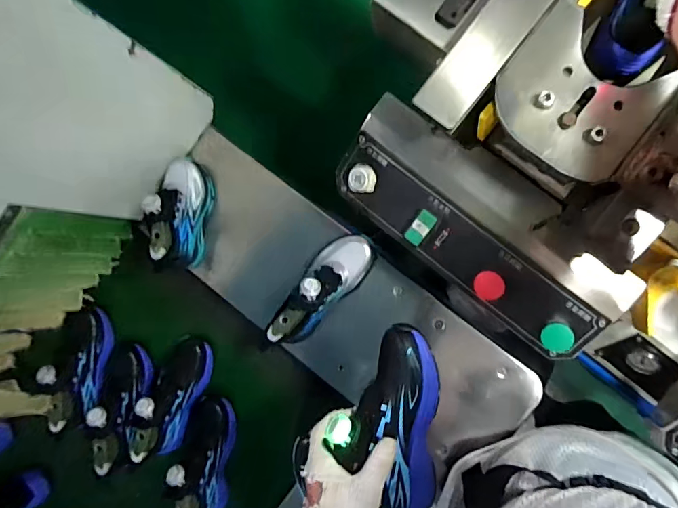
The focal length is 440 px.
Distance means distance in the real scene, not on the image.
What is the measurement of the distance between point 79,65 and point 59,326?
0.49 m

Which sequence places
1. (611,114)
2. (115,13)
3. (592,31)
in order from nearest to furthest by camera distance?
1. (611,114)
2. (592,31)
3. (115,13)

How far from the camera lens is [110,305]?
905 mm

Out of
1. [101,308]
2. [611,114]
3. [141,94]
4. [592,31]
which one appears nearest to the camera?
[611,114]

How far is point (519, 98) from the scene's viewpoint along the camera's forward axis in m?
0.47

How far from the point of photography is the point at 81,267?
32.58 inches

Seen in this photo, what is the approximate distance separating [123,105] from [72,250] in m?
0.27

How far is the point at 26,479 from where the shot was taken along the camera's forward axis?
92.4 cm

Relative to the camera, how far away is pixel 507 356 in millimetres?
718

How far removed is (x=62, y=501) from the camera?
928mm

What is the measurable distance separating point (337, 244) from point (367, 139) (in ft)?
0.67

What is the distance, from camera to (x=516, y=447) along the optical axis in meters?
0.59

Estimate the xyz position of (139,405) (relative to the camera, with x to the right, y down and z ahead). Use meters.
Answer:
(-0.337, 0.258, 0.779)

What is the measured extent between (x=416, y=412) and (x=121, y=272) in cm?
65.4

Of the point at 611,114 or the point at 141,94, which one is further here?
the point at 141,94

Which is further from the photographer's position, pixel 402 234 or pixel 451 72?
pixel 402 234

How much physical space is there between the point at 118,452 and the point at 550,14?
0.95 metres

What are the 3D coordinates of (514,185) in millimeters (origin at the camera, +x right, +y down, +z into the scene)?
(236, -91, 570)

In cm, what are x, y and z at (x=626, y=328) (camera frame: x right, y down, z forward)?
(46.7, 12.0, 67.2)

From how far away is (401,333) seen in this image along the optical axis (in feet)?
1.73

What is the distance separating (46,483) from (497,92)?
1.12 m

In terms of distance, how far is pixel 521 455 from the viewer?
56.7cm

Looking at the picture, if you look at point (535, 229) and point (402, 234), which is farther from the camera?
point (402, 234)
